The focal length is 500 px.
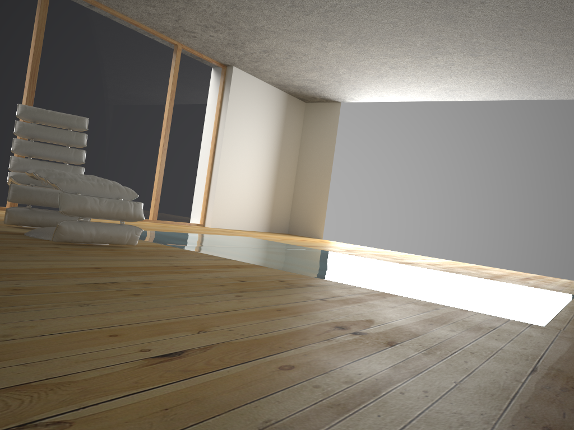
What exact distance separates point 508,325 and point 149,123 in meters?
5.29

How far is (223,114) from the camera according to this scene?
294 inches

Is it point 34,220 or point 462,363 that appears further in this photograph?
point 34,220

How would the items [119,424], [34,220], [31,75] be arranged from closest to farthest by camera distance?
[119,424], [34,220], [31,75]

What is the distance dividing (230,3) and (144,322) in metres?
4.48

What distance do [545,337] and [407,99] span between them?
21.0ft

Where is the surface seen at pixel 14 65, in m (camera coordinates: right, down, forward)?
(-2.73, -1.35, 4.97)

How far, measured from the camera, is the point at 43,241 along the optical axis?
2.95 m

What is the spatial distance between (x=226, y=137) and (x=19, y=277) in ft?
19.1

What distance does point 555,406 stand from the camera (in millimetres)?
1148

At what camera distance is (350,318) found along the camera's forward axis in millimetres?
1854

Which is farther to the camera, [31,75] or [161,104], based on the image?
[161,104]

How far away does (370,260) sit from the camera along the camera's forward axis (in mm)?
5168

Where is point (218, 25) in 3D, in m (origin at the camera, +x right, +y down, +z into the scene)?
(-0.81, -2.06, 5.85)

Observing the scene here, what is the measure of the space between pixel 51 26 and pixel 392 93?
15.8 feet

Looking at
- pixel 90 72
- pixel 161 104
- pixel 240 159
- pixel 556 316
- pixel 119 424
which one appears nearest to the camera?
pixel 119 424

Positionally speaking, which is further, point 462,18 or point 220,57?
point 220,57

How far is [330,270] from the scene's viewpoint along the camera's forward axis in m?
3.52

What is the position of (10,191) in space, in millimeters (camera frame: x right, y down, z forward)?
(-1921, -58, 3457)

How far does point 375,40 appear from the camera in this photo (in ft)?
18.5

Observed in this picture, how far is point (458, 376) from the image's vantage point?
128 centimetres

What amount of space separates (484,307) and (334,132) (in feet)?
20.9

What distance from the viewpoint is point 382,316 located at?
6.54 ft
